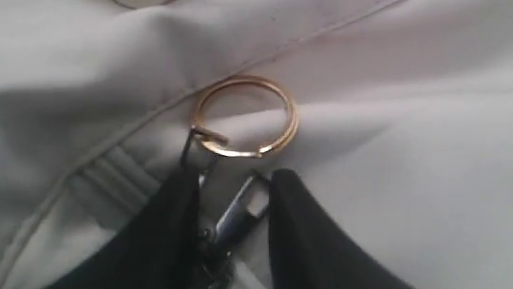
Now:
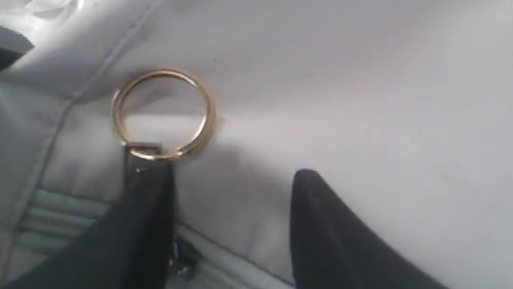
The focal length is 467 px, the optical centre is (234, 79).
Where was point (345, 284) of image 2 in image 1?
on the gripper
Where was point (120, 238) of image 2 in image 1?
on the gripper
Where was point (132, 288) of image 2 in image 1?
on the gripper
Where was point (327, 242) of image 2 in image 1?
on the gripper
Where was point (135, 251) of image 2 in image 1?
on the gripper
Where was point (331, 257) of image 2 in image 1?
on the gripper
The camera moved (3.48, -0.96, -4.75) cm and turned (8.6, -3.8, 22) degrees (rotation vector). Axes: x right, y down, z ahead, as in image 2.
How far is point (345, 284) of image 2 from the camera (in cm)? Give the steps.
Same point in image 1: it moves with the camera, so can't triangulate
Depth by eye ≈ 7.3 cm
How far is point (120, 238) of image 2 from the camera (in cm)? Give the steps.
Same point in image 1: it moves with the camera, so can't triangulate
Depth by eye ≈ 8.1 cm
